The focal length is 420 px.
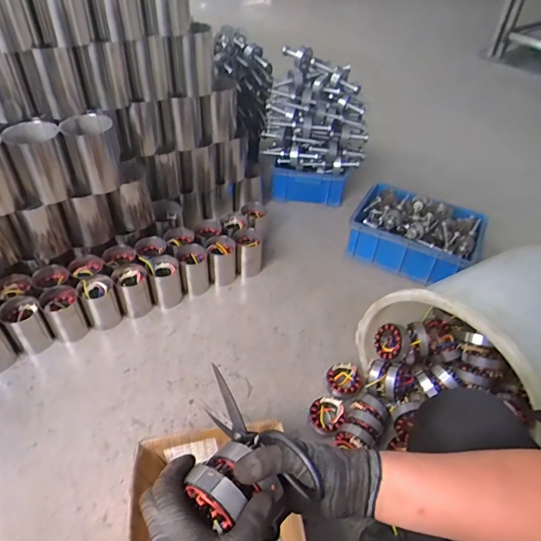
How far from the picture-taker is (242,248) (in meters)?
1.219

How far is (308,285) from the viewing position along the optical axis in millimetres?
1250

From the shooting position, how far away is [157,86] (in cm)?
111.8

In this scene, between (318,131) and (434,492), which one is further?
(318,131)

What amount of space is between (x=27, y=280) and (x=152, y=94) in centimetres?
59.4

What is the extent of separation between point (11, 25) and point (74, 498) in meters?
0.986

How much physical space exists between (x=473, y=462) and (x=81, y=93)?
3.603 ft

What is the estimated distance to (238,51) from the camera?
140.6 centimetres

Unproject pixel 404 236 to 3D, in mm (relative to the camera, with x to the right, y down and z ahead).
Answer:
(398, -102, 1236)

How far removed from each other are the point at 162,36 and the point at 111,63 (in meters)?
0.144

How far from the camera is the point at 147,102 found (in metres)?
1.133

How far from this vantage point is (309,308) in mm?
1198

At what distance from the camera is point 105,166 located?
105.8cm

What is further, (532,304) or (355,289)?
(355,289)

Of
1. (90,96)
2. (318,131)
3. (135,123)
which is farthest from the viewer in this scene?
(318,131)

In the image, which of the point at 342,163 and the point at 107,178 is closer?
the point at 107,178

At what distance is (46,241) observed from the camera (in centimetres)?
108.4

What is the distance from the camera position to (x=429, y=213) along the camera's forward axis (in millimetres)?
1261

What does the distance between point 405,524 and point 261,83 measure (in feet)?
4.649

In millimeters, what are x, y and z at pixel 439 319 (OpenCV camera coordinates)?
(413, 119, 1016)

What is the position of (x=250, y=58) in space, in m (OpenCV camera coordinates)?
(-0.067, -0.718, 1.414)

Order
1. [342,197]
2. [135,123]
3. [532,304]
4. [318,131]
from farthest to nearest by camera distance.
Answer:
1. [342,197]
2. [318,131]
3. [135,123]
4. [532,304]

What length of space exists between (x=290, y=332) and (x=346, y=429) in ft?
1.056
